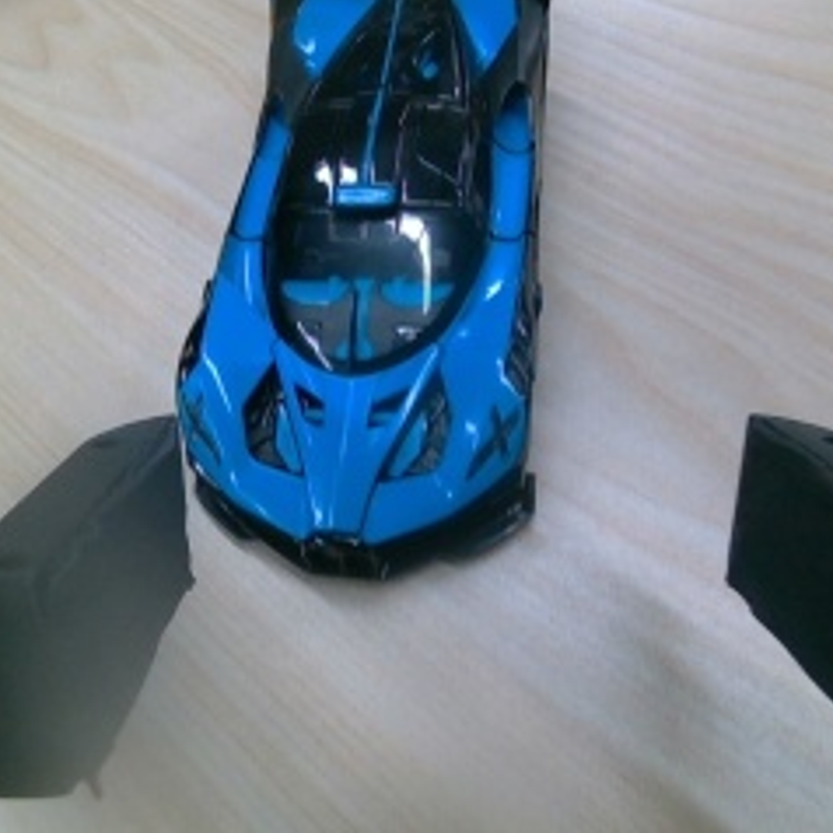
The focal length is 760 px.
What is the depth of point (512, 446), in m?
0.132
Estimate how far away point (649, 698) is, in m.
0.129
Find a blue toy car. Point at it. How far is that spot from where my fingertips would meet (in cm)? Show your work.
Where the fingertips would meet: pixel (454, 456), depth ≈ 11.2 cm
Blue toy car: pixel (355, 362), depth ≈ 14.1 cm
Ahead = object depth - fingertip depth = 14.1 - 11.2 = 2.9 cm
Right of the fingertips ≈ -1.6 cm
Down from the fingertips ≈ -1.6 cm
Straight-line distance = √(ahead² + right² + down²) = √(2.9² + (-1.6)² + (-1.6)²) = 3.7 cm
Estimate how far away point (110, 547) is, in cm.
7.6
